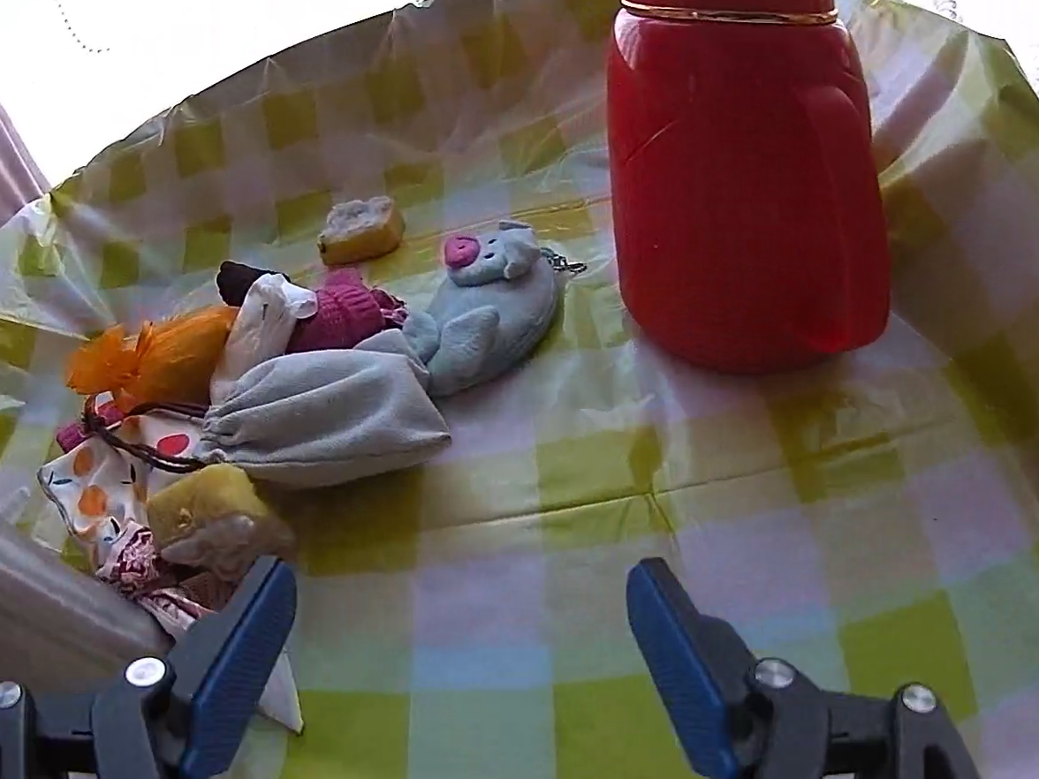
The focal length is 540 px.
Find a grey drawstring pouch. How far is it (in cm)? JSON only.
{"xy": [319, 416], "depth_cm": 23.6}
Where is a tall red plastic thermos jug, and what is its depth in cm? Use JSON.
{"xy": [746, 196], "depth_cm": 17.1}
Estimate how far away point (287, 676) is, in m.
0.211
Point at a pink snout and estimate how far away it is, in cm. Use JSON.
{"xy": [461, 248], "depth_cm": 31.1}
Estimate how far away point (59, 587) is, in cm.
15.0
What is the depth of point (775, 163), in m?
0.156
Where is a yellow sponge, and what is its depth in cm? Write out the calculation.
Pixel: (363, 228)
Endpoints: (318, 239), (403, 220)
Apparent span = √((403 − 318)² + (239 − 220)²) = 87 px
Real span ≈ 6.9 cm
Depth = focal length × real span ÷ apparent span = 540 × 6.9 ÷ 87 = 42.8 cm
